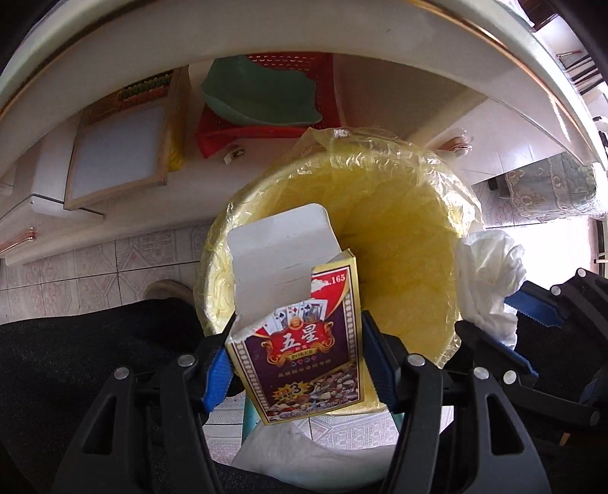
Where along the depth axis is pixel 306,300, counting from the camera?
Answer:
88mm
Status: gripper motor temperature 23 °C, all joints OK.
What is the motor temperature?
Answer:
23 °C
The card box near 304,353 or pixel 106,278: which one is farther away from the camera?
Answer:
Pixel 106,278
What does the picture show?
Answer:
A gripper holds an open playing card box over a yellow-lined bin, while another gripper at the right holds a crumpled white wad.
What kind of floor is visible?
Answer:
Patterned light tile floor
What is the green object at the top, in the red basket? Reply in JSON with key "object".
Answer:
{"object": "green plastic dish"}
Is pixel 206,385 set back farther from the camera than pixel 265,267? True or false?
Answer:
False
